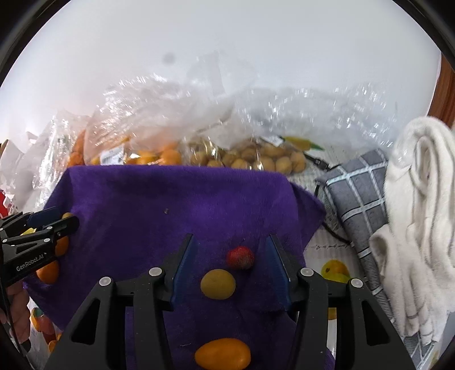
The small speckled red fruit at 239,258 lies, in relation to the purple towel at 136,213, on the right side of it in the image.
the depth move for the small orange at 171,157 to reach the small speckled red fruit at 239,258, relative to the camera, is closer
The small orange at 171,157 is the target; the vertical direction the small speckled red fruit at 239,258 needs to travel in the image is up.
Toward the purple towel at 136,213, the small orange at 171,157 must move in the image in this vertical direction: down.
